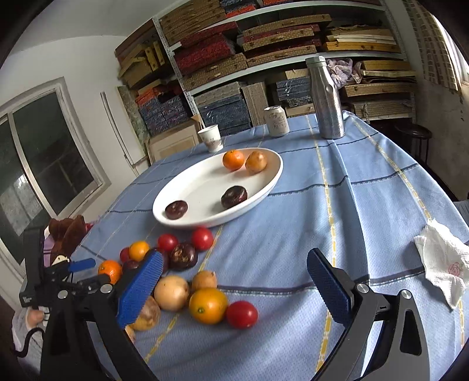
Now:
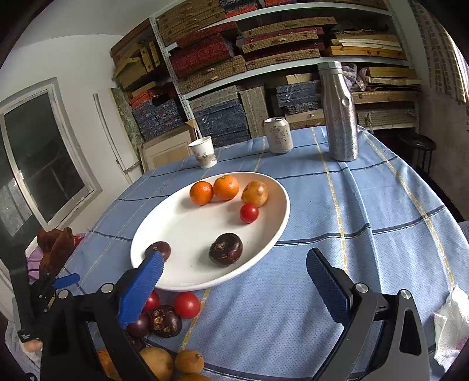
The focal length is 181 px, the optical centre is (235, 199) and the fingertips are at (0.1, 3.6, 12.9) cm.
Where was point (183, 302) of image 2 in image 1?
[199, 237]
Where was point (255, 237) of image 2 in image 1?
[257, 186]
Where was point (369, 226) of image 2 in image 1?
[347, 176]
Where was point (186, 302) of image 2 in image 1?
[202, 236]
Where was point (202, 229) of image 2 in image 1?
[213, 190]
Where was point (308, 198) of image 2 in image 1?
[300, 165]
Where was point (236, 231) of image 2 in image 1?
[242, 184]
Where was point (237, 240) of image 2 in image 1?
[243, 189]
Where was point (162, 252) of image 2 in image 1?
[180, 207]
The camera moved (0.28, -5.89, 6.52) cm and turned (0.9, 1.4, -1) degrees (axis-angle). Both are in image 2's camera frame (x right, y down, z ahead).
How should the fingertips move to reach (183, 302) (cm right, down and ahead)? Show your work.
In image 1: (199, 237)
Lens distortion: too large to triangulate
Estimated depth ≈ 16.1 cm
Right of the camera ≈ -5.5 cm
Down from the camera ≈ 10.7 cm
From the fingertips = (right, down, depth) - fingertips = (-5.5, 10.7, 16.1) - (0.1, 3.6, 12.9) = (-5.6, 7.1, 3.2) cm
Between the fingers? no
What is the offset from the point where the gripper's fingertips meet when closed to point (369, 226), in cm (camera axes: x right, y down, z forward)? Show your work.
In image 1: (347, 176)
Lens distortion: too large to triangulate
Estimated depth ≈ 17.2 cm
Right of the camera ≈ 16.0 cm
Down from the camera ≈ 3.1 cm
From the fingertips = (right, down, depth) - fingertips = (16.0, 3.1, 17.2) - (0.1, 3.6, 12.9) = (15.9, -0.5, 4.3) cm
Between the fingers? no
